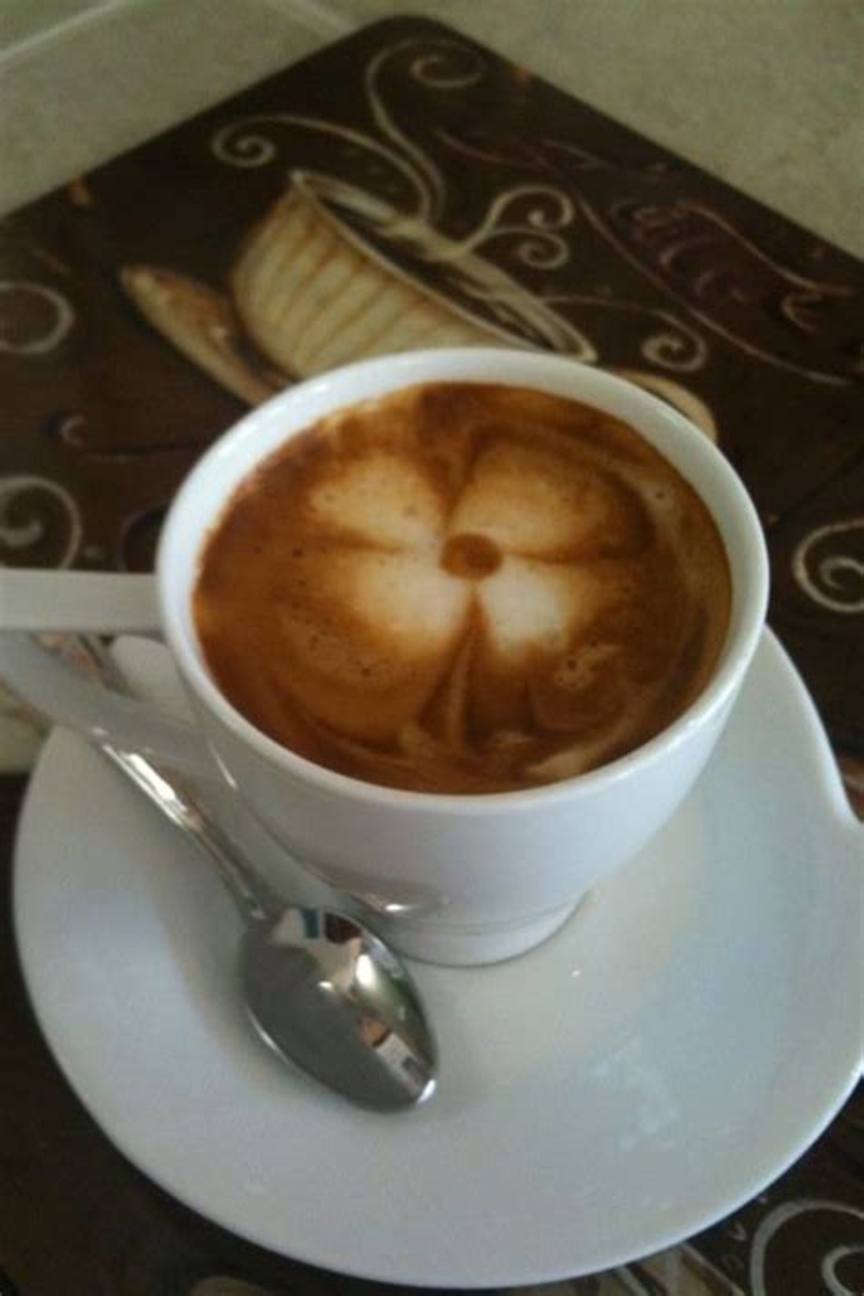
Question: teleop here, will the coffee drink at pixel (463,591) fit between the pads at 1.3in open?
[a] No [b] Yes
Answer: a

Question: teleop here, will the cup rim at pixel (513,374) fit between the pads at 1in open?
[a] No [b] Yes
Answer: a

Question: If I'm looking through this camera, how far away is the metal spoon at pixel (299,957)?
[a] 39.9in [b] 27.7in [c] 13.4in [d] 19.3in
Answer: c

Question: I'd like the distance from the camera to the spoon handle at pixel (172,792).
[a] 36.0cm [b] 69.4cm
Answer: a

